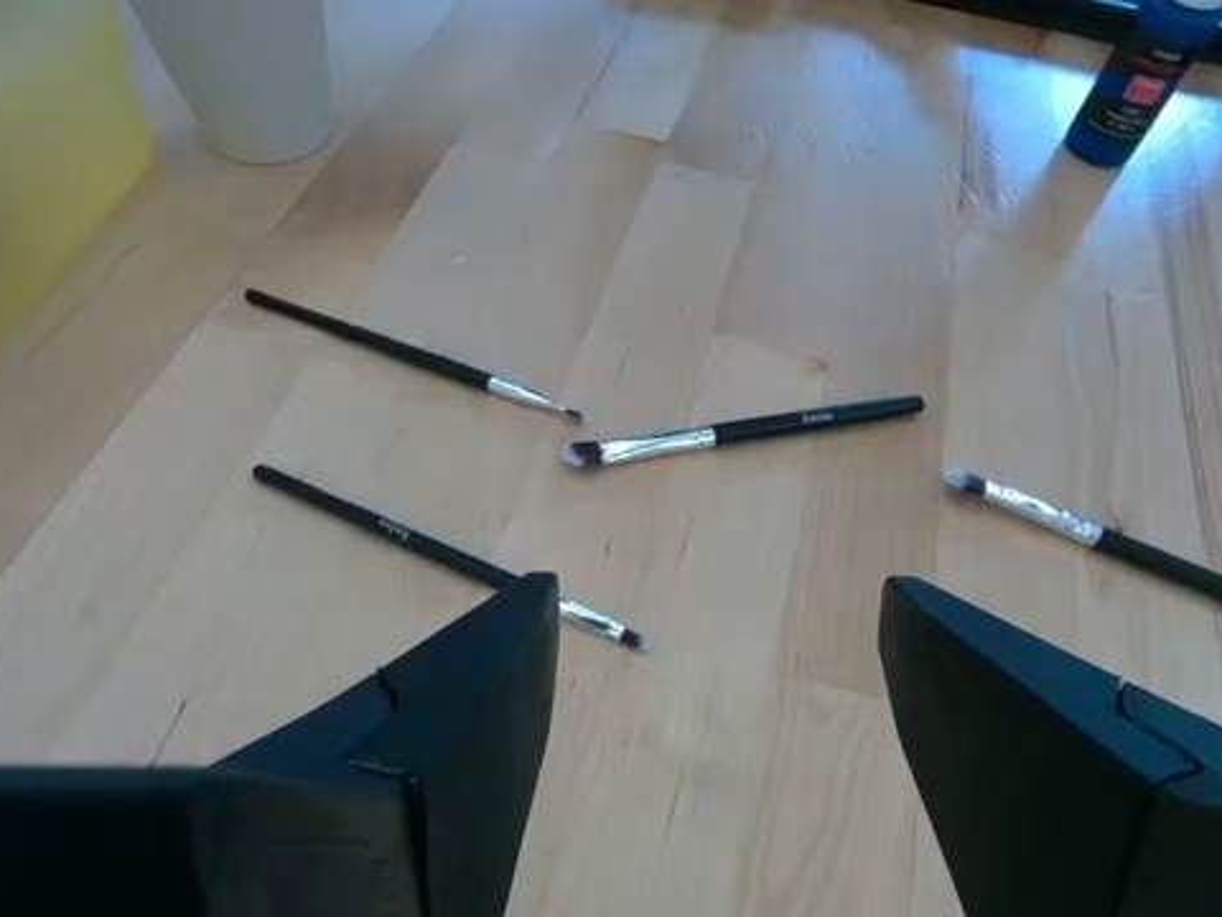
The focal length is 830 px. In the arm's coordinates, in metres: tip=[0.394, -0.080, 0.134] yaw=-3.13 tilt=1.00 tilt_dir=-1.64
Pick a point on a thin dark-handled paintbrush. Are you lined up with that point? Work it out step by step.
Thin dark-handled paintbrush: at (439, 365)
Where the gripper would land if it went straight down: (623, 847)
Gap right in the image ≈ -0.070 m
Gap up in the image ≈ 0.162 m
Image right, in the arm's axes = (cos(yaw), sin(yaw)) = (cos(-3.13), sin(-3.13)) = (-1.000, -0.012)
Image up, in the arm's axes = (-sin(yaw), cos(yaw)) = (0.012, -1.000)
Move = gap right * image right + gap up * image up = -0.070 * (-1.000, -0.012) + 0.162 * (0.012, -1.000) = (0.072, -0.161) m
New position = tip + move = (0.394, -0.080) + (0.072, -0.161) = (0.466, -0.241) m
Length of the move = sqrt(0.072^2 + (-0.161)^2) = 0.176 m
Lined up (within 0.02 m)? 0.176 >= 0.02, so no
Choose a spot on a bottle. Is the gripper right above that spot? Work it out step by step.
Bottle: at (1151, 59)
Where the gripper would land if it went straight down: (623, 847)
Gap right in the image ≈ 0.230 m
Gap up in the image ≈ 0.317 m
Image right, in the arm's axes = (cos(yaw), sin(yaw)) = (cos(-3.13), sin(-3.13)) = (-1.000, -0.012)
Image up, in the arm's axes = (-sin(yaw), cos(yaw)) = (0.012, -1.000)
Move = gap right * image right + gap up * image up = 0.230 * (-1.000, -0.012) + 0.317 * (0.012, -1.000) = (-0.226, -0.320) m
New position = tip + move = (0.394, -0.080) + (-0.226, -0.320) = (0.168, -0.400) m
Length of the move = sqrt((-0.226)^2 + (-0.320)^2) = 0.392 m
Lined up (within 0.02 m)? 0.392 >= 0.02, so no
